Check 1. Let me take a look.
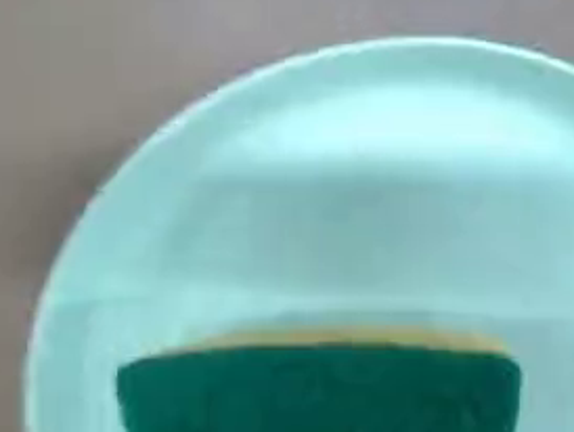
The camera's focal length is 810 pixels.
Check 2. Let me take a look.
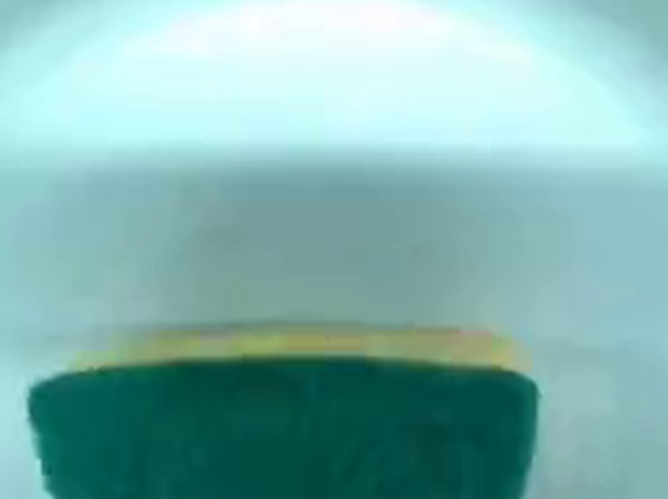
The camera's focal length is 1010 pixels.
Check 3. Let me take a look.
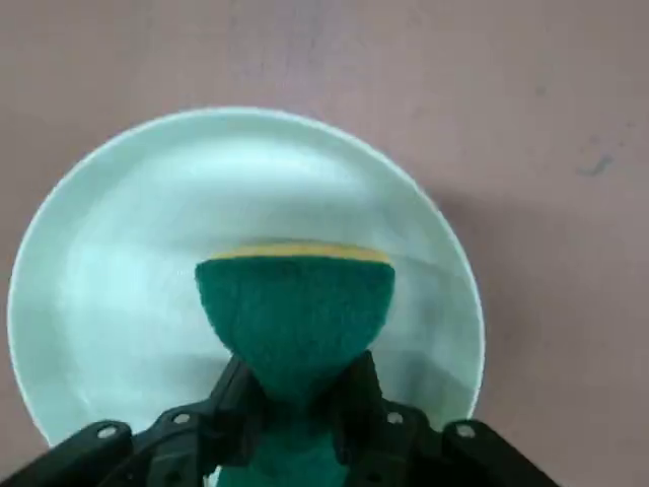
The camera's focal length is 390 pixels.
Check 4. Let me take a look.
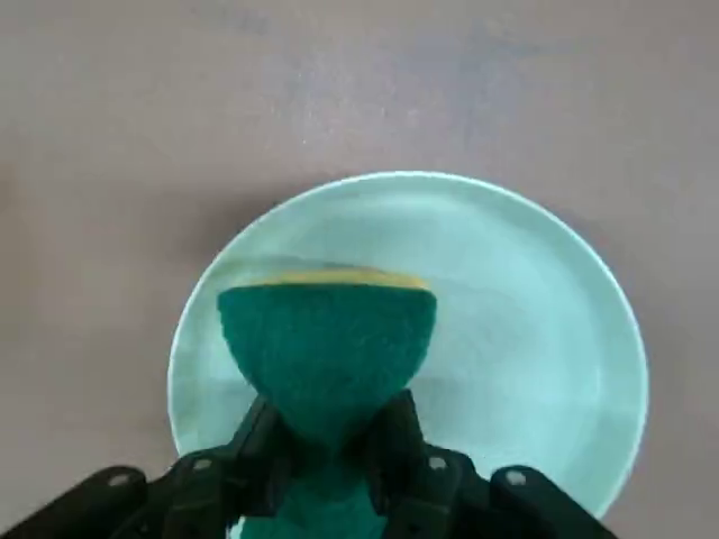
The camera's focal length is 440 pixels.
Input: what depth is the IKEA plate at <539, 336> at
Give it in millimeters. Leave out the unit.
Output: 177
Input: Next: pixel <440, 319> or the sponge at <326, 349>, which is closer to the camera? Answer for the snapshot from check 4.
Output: sponge at <326, 349>
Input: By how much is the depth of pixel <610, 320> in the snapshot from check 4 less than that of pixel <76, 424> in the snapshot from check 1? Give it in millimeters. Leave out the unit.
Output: 37
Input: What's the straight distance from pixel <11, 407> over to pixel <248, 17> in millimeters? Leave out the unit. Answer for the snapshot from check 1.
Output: 114
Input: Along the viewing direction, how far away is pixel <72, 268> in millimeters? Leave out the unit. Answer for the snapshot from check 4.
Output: 180
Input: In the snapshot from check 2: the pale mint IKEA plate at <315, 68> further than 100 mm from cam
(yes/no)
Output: yes
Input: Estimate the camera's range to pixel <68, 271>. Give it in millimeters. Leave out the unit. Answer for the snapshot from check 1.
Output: 188
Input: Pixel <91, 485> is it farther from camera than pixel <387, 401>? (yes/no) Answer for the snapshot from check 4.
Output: no
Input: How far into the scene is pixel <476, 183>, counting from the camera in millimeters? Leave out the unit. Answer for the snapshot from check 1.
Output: 191
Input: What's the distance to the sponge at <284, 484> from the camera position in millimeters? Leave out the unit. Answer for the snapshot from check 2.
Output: 113
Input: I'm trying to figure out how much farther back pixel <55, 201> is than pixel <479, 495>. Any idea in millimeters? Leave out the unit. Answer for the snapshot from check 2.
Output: 42
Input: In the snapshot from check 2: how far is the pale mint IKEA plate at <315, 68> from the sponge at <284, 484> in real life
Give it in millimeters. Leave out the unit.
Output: 67
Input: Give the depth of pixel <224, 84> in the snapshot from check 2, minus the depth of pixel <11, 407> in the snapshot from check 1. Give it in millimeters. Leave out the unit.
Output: -59
